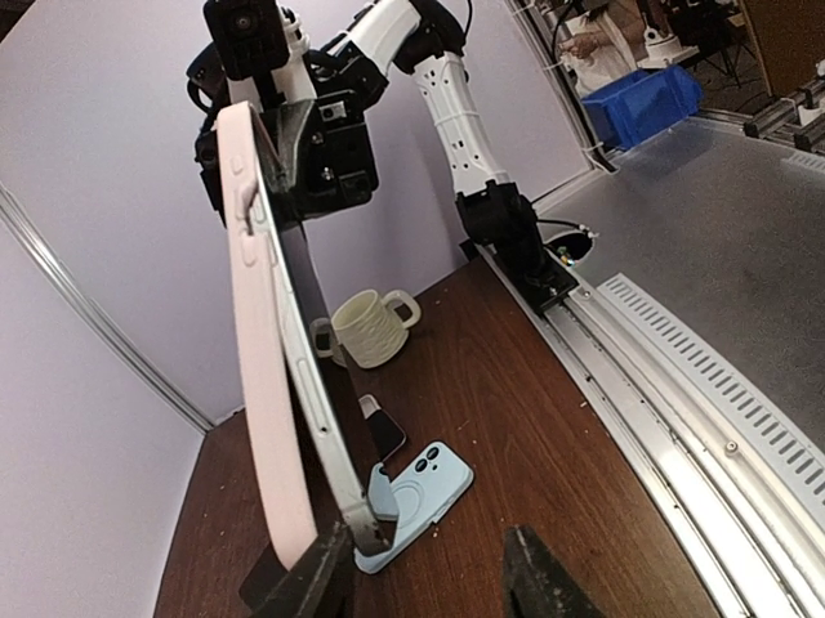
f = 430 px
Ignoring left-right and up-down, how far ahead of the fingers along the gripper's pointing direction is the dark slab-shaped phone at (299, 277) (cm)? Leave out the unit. 4.7
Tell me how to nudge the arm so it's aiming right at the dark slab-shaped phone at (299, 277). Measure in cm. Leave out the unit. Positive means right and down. [-3.6, -5.0]
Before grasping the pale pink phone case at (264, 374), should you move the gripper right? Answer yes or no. No.
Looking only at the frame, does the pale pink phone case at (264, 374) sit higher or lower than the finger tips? Higher.
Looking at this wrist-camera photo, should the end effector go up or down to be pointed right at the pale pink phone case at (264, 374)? up
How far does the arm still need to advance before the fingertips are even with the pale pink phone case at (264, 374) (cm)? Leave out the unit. 2.1
